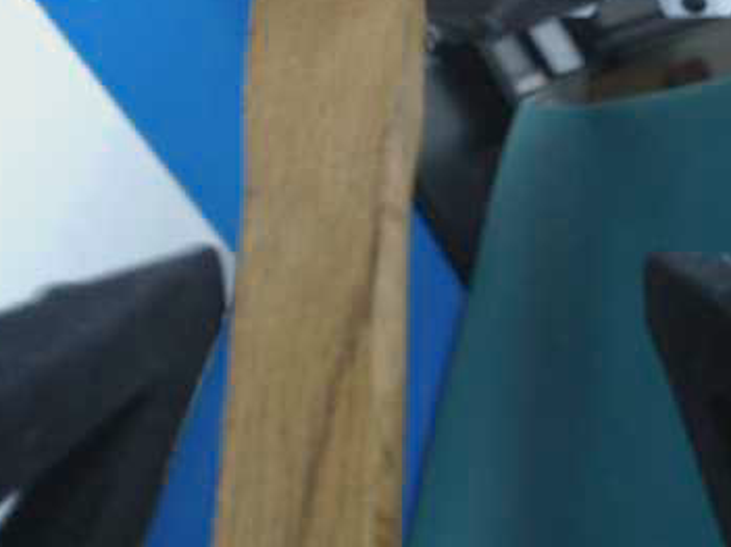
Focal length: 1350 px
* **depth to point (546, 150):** 0.678 metres
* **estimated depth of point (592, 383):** 0.547 metres
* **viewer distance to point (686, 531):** 0.473 metres
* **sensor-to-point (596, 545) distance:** 0.493 metres
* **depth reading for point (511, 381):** 0.579 metres
